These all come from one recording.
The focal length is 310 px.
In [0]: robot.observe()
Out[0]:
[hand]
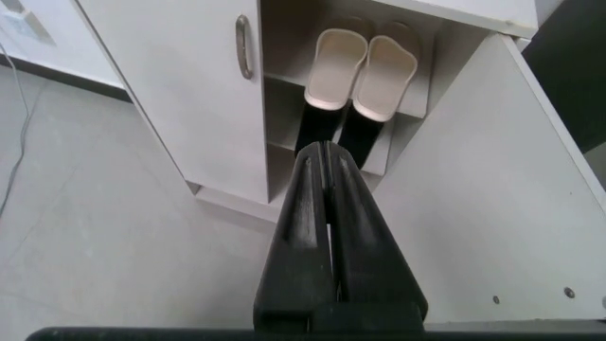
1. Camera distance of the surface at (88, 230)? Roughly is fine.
~1057 mm.
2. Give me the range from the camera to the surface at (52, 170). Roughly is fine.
~1141 mm.
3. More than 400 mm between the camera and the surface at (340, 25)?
Yes.
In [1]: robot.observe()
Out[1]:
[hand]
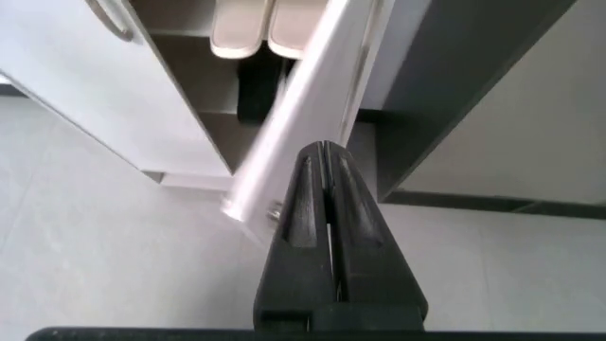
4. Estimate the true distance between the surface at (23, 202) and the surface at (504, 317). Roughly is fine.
~1614 mm.
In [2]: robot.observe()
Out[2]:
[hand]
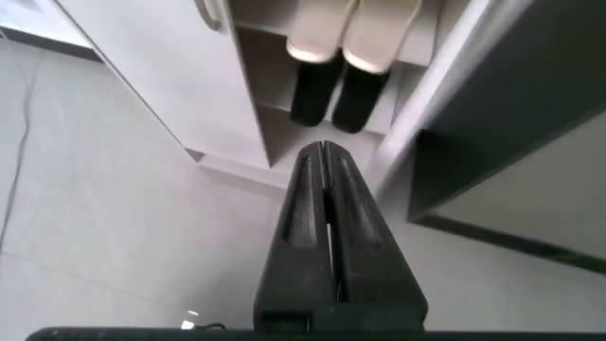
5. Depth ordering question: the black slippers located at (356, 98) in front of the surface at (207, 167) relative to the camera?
Yes.
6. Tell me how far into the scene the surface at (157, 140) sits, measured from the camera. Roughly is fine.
~1124 mm.
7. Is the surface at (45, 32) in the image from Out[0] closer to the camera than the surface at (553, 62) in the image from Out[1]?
No.
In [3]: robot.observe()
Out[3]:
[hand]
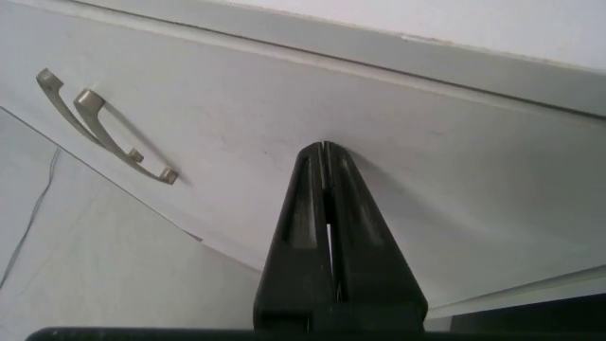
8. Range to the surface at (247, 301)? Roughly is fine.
~865 mm.
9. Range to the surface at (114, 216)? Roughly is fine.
~1043 mm.
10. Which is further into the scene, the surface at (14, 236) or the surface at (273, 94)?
The surface at (14, 236).
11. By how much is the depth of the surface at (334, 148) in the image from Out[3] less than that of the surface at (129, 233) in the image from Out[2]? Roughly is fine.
867 mm.
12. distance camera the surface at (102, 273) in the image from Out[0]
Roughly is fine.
~1011 mm.
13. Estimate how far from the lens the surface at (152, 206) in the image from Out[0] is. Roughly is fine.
~1094 mm.
